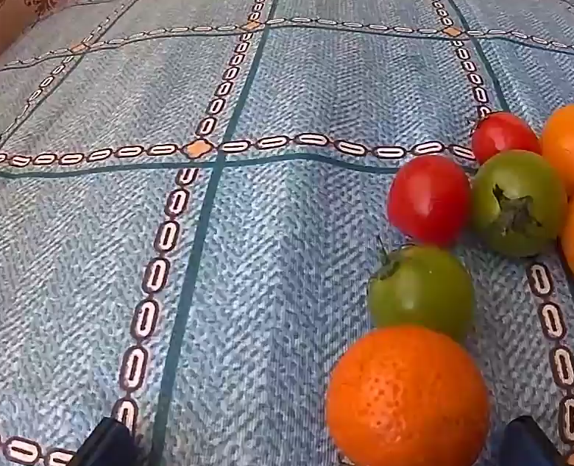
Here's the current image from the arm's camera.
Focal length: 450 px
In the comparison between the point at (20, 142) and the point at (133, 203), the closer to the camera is the point at (133, 203).
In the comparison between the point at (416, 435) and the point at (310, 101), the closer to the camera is the point at (416, 435).
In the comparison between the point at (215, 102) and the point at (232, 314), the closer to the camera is the point at (232, 314).
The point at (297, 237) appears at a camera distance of 5.9 in.
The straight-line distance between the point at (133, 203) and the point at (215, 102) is 2.8 in.
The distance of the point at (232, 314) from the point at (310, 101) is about 4.5 in.
